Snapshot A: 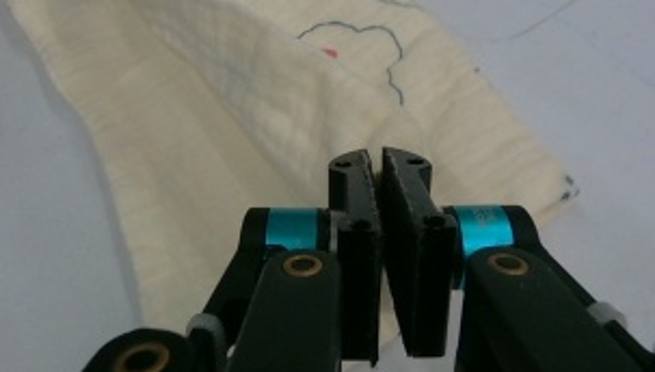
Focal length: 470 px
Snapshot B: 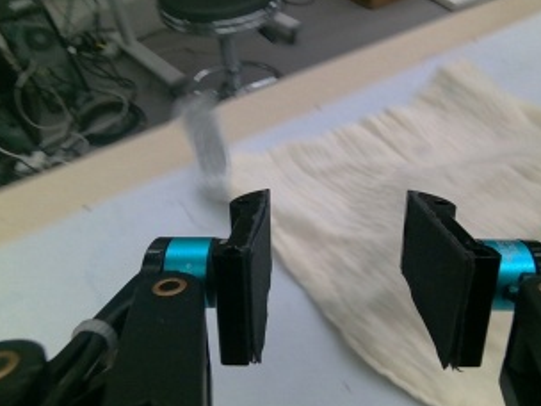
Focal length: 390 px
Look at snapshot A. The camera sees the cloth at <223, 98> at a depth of 190 mm.
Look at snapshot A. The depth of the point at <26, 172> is 198 mm.
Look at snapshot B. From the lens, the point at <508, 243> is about 78 mm away.
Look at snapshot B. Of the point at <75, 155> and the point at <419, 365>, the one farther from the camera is the point at <75, 155>.
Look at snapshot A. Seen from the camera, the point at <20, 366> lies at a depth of 163 mm.
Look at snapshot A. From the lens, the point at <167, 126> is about 197 mm away.
